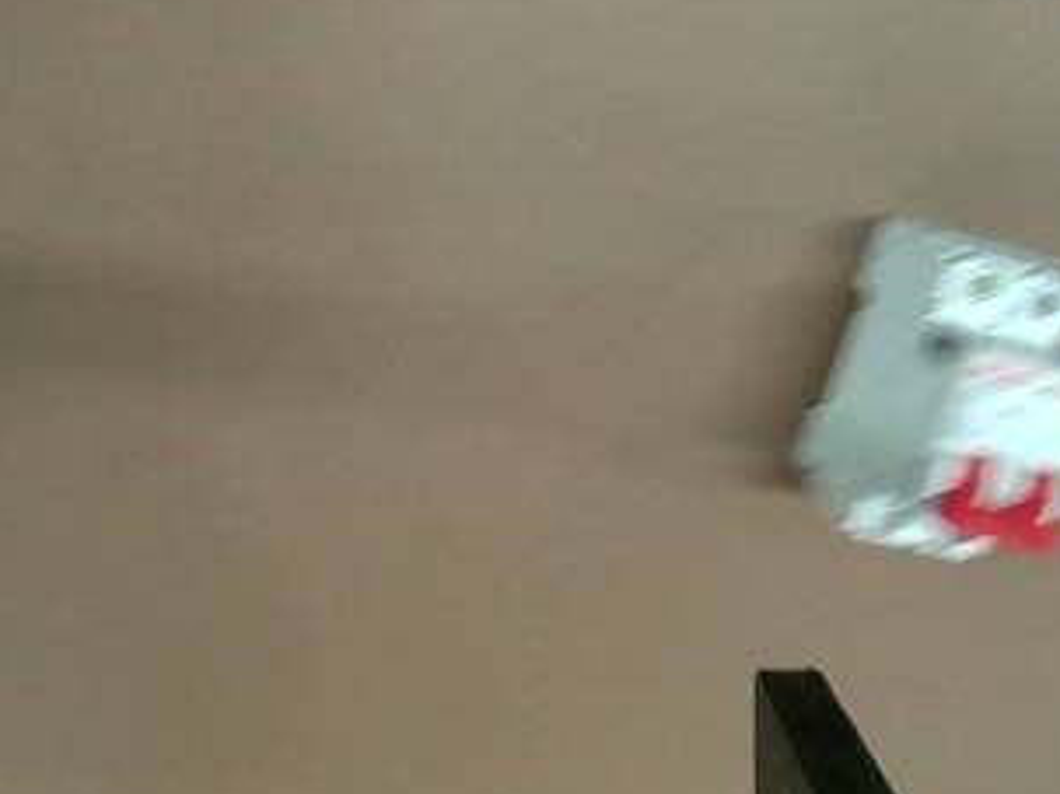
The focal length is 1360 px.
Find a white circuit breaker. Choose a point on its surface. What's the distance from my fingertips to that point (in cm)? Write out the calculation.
Where the fingertips would meet: at (355, 697), depth ≈ 16.4 cm
White circuit breaker: at (946, 442), depth ≈ 31.2 cm
Ahead = object depth − fingertip depth = 31.2 − 16.4 = 14.8 cm
Right of the fingertips ≈ 12.6 cm
Down from the fingertips ≈ -0.5 cm
Total distance = √(ahead² + right² + down²) = √(14.8² + 12.6² + (-0.5)²) = 19.4 cm
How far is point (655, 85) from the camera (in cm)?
35.1
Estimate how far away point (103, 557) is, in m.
0.372
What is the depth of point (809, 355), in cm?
37.4
